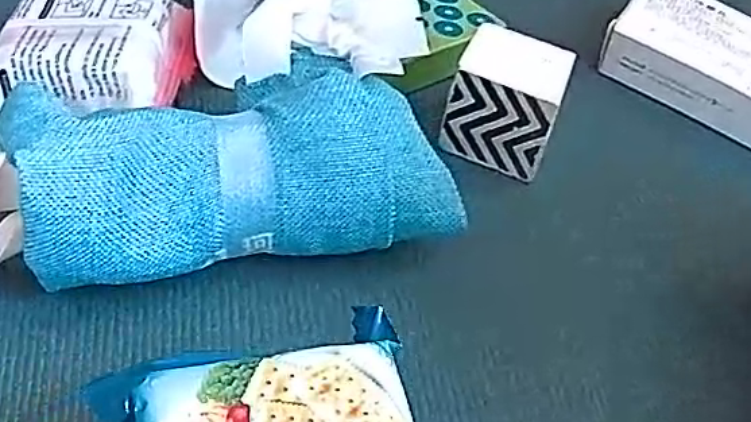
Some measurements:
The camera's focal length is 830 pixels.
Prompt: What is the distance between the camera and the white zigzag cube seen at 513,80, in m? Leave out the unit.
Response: 0.214

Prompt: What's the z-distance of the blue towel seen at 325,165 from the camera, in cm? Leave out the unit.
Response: 18.6

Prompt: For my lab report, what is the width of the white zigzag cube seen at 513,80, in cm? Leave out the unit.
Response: 3.0

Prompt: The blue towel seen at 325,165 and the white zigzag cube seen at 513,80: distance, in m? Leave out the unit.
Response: 0.065

